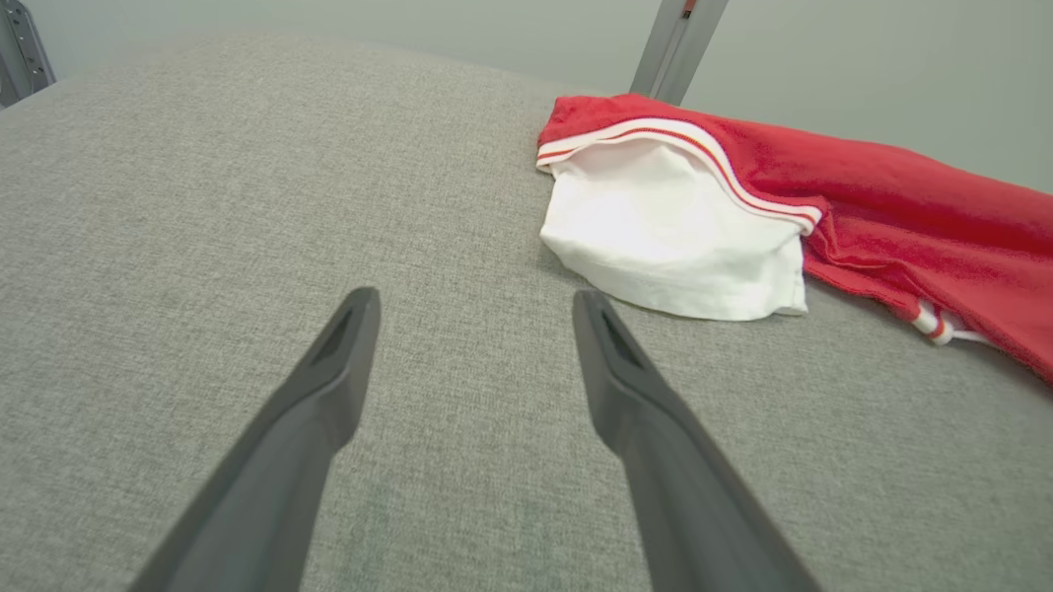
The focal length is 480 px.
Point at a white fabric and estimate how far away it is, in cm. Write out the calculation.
Position in the image: (647, 228)
Opposite edges: (550, 201), (802, 257)
Size in the image = √((802 - 550)² + (257 - 201)²) = 258 px
True size ≈ 11.7 cm
Distance = focal length × true size / size in the image = 480 × 11.7 / 258 = 21.8 cm
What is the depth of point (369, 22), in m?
0.70
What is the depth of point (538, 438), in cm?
16.3
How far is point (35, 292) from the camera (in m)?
0.18
